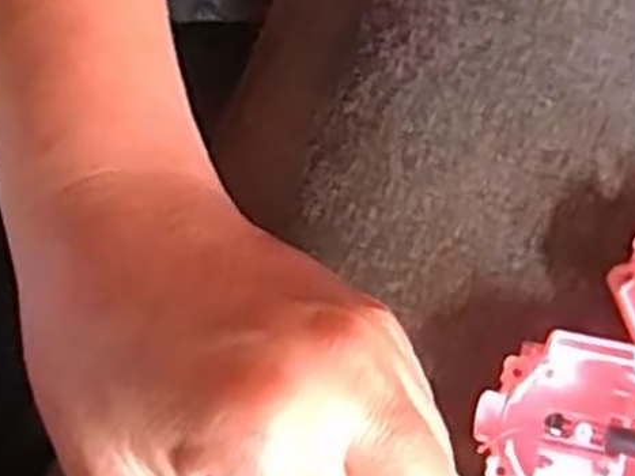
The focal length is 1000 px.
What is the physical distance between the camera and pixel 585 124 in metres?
0.29

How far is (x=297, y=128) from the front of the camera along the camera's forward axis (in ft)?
1.08

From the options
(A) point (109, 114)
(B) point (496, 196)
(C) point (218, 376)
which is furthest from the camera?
(B) point (496, 196)

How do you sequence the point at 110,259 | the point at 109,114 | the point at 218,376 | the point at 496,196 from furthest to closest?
the point at 496,196
the point at 109,114
the point at 110,259
the point at 218,376

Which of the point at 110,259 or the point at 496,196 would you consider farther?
the point at 496,196

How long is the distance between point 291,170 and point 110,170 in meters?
0.09

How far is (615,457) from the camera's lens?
255 mm

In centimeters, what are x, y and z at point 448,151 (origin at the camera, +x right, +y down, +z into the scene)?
(3.8, -2.5, 29.1)

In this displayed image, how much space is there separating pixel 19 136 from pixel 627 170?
16.9 centimetres

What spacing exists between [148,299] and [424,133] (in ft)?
0.36

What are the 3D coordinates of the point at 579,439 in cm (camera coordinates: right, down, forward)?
(6.9, 5.3, 25.7)

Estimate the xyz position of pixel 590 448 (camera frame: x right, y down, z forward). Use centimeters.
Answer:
(7.1, 5.5, 25.7)

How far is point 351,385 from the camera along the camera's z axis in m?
0.21

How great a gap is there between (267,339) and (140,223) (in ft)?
0.16

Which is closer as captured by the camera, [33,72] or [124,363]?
[124,363]

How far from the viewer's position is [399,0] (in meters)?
0.31

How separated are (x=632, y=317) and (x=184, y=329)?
127mm

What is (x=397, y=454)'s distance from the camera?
0.689 ft

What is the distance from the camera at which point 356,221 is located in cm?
28.6

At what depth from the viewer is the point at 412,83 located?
297 mm

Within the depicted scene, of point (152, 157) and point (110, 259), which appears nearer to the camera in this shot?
point (110, 259)

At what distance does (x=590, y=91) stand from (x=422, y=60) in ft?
0.17

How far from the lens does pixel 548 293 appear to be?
0.926 feet
